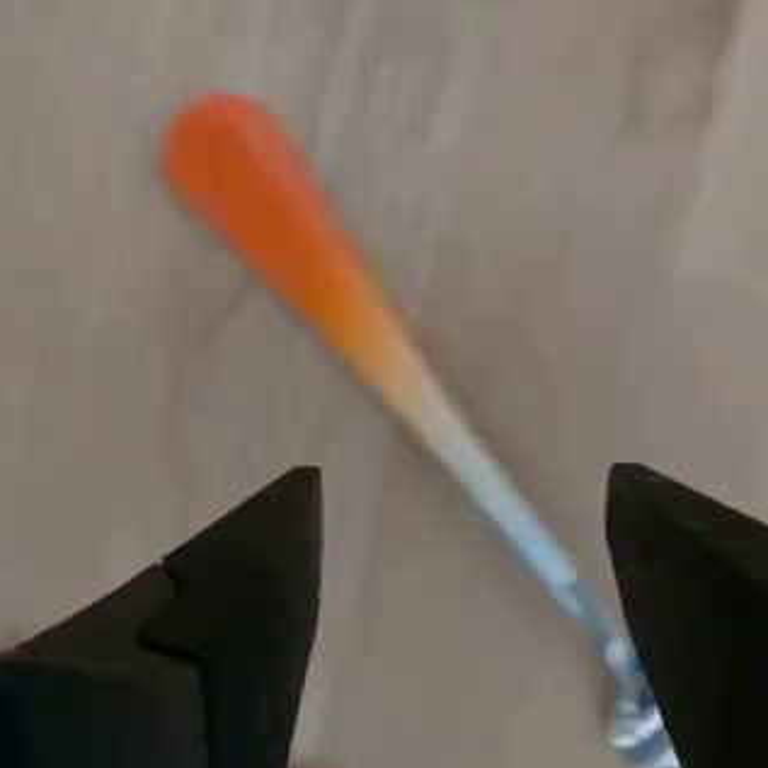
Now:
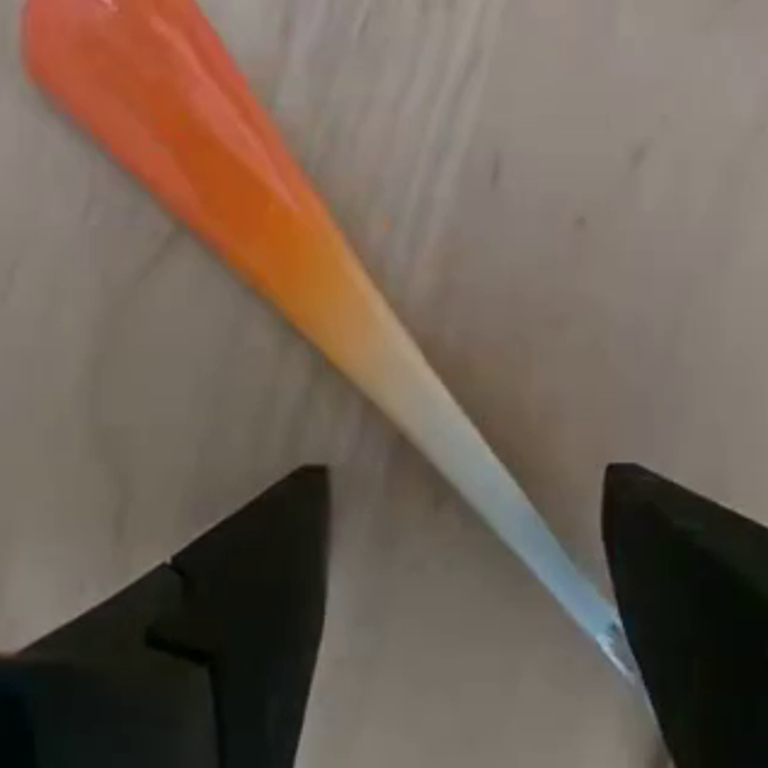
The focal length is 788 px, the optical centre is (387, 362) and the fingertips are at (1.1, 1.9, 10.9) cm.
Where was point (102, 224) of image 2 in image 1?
[195, 279]
